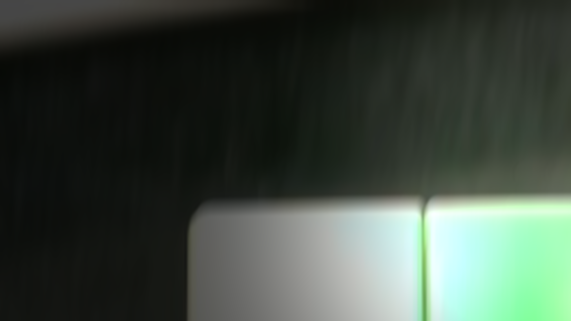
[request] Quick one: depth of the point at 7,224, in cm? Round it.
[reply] It's about 24 cm away.
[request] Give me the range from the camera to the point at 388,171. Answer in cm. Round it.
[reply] Approximately 22 cm.
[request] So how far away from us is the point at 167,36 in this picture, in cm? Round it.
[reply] I'd say 25 cm.
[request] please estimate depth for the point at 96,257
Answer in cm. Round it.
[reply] Around 23 cm.
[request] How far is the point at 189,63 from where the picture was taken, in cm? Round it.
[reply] I'd say 25 cm.
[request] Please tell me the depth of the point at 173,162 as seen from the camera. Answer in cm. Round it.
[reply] The camera is 24 cm from the point at 173,162.
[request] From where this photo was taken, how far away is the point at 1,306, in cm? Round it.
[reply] The depth is 23 cm.
